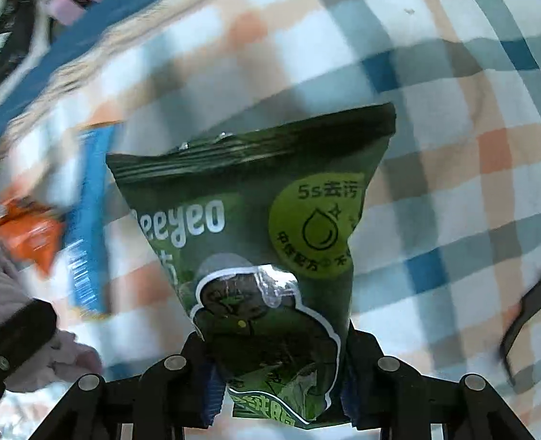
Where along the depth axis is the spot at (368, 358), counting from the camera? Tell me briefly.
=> Close to 3.2 in.
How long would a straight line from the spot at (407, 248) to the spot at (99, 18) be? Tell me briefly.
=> Straight line: 14.6 in.
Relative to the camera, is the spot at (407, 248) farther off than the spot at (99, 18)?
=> no
